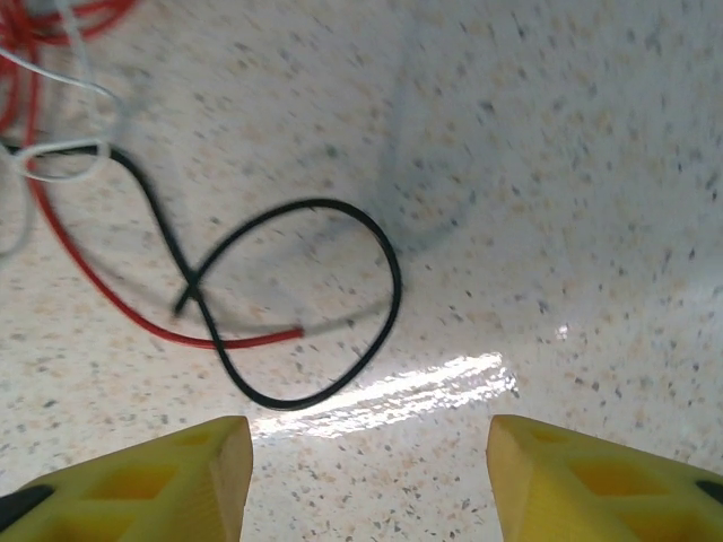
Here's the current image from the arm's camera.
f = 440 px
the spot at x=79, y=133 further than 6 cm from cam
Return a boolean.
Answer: True
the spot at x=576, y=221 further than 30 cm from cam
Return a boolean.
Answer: False
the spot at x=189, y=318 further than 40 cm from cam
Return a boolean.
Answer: False
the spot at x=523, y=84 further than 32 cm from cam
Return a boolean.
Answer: False
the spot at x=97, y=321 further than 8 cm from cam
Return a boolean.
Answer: True
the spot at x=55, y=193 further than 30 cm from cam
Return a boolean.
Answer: False
